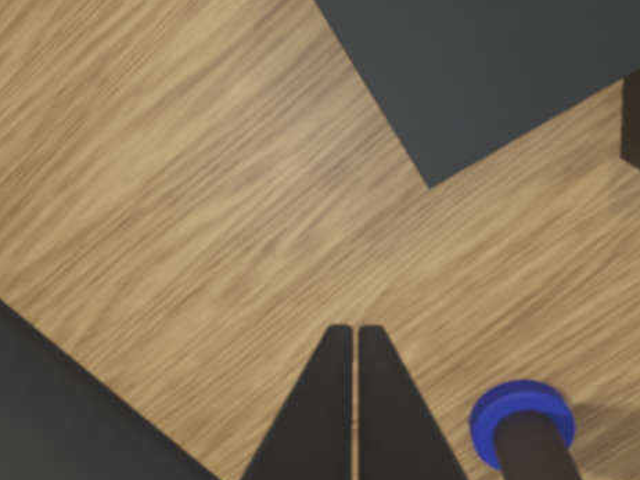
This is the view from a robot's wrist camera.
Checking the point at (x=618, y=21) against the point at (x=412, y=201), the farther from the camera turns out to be the point at (x=412, y=201).
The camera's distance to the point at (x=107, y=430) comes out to 59.7 cm.
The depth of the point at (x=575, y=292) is 48.5 cm.
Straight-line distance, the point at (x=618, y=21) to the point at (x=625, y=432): 39.0 cm.
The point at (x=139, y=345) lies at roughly 52.0 cm from the camera.
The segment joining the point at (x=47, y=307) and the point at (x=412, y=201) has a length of 31.5 cm.
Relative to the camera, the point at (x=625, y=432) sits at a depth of 54.0 cm.
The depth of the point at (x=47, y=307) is 50.8 cm.
